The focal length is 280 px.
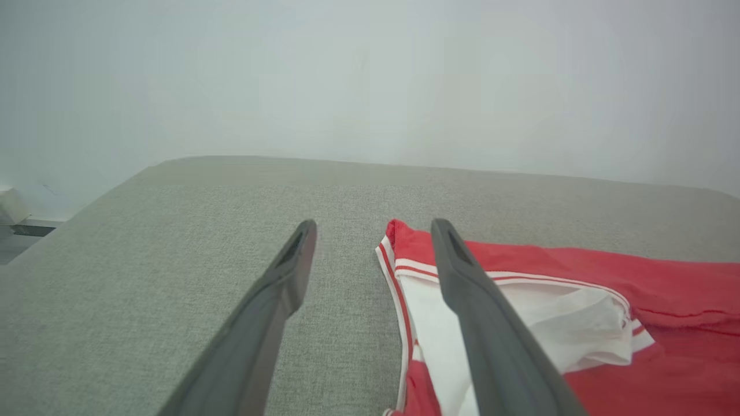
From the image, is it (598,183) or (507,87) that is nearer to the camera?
(598,183)

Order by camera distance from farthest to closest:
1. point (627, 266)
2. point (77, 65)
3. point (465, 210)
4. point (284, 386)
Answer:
point (77, 65) → point (465, 210) → point (627, 266) → point (284, 386)

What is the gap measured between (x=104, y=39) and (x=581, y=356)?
0.809 metres

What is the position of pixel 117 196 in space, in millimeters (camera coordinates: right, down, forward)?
(-316, -30, 339)

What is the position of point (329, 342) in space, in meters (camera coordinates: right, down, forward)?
(-0.027, 0.083, 0.188)

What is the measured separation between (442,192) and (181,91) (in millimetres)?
542

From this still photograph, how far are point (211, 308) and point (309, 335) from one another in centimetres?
7.7

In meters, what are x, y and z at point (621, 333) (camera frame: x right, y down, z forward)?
(0.151, 0.068, 0.162)

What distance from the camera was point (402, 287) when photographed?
0.195 metres

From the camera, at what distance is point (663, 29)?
1.538 feet

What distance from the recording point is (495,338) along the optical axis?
0.062 meters

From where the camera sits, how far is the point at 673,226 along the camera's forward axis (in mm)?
317

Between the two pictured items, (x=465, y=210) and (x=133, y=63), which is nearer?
(x=465, y=210)

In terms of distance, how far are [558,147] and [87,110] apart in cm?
99.9

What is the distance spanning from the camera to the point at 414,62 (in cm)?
51.3

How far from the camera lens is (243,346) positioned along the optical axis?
6.2cm

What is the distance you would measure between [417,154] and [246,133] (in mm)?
365

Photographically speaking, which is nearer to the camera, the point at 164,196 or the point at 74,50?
the point at 164,196

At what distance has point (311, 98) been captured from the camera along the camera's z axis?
547 mm

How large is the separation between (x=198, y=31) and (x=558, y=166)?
77.6 cm

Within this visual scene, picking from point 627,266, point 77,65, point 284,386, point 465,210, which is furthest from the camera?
point 77,65

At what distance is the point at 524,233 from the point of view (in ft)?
0.956

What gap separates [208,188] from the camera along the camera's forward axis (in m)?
0.347
